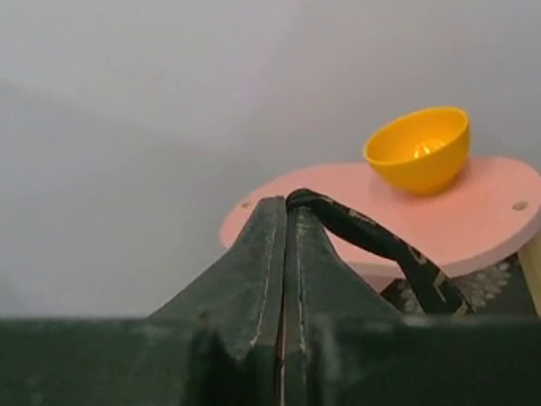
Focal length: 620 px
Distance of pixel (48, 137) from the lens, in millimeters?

952 millimeters

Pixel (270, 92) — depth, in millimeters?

854 millimeters

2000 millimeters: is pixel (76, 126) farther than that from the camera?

No

